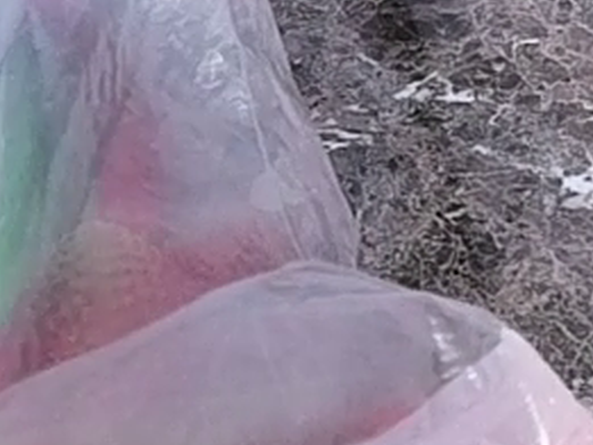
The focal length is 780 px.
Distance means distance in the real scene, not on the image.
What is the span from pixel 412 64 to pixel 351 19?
0.07 metres

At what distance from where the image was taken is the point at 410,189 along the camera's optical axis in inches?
14.48

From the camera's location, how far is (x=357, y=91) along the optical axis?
427 mm

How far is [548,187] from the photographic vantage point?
343 mm

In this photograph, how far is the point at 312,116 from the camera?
1.389ft

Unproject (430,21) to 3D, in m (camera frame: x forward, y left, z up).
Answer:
(0.446, -0.081, 0.117)

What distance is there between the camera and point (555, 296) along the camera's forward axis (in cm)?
30.6

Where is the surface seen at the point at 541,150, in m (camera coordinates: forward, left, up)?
(0.357, -0.117, 0.033)

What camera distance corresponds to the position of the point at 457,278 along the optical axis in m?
0.33

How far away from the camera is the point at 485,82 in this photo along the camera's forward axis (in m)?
0.40

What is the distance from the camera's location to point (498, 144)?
368 millimetres

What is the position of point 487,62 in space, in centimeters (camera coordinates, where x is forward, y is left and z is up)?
(40.7, -10.4, 8.5)

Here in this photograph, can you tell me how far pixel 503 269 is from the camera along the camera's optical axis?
0.32 m
